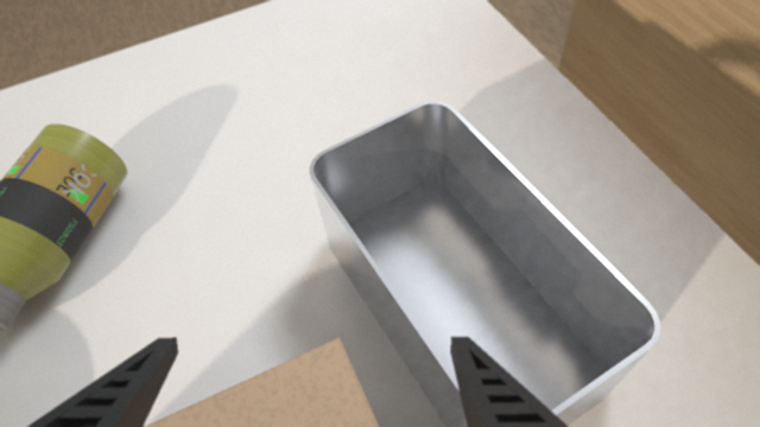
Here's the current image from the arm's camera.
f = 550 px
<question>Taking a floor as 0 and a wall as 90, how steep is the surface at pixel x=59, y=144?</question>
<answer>14 degrees.</answer>
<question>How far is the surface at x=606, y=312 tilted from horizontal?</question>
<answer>90 degrees.</answer>
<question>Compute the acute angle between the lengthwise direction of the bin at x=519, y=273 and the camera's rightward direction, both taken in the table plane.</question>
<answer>59 degrees.</answer>
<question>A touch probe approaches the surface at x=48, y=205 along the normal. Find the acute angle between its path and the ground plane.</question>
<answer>45 degrees.</answer>
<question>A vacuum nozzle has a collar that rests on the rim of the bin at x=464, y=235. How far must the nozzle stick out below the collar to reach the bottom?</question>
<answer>5.4 centimeters.</answer>
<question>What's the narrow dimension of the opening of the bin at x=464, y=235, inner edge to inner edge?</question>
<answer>6.4 centimeters.</answer>
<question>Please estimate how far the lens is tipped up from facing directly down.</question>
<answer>35 degrees.</answer>
